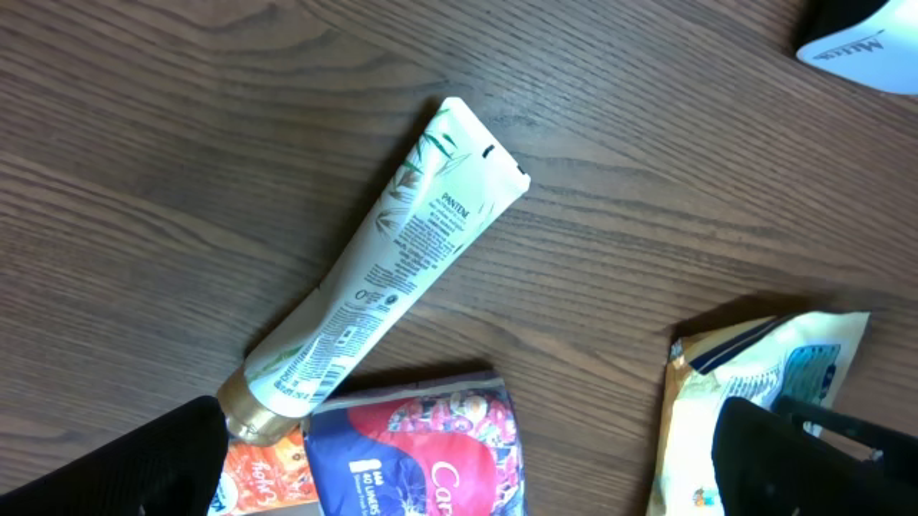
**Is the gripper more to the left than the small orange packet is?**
no

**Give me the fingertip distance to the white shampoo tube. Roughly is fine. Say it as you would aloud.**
sixteen centimetres

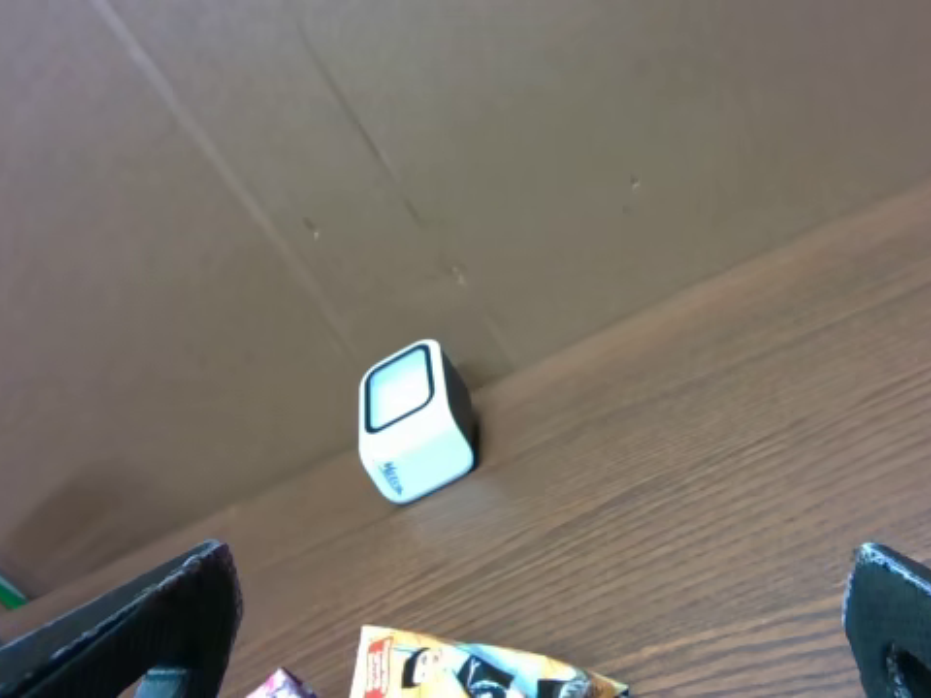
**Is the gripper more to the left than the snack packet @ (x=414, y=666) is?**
no

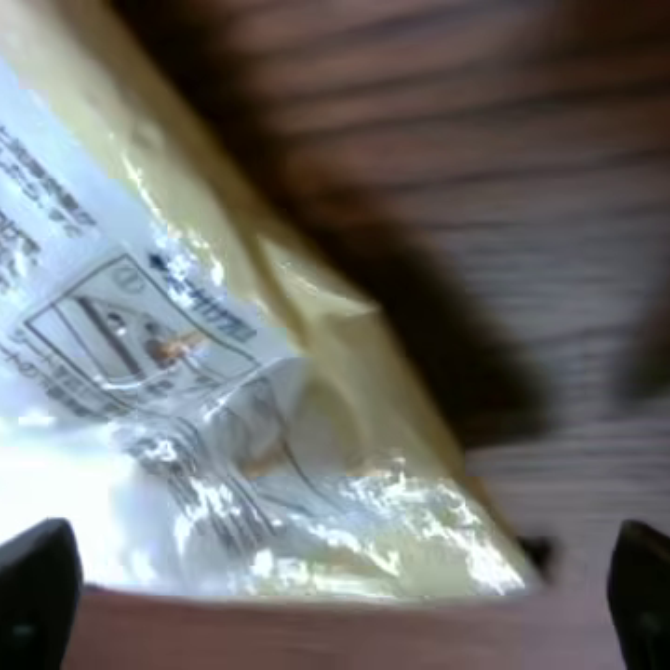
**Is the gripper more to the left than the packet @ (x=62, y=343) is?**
no

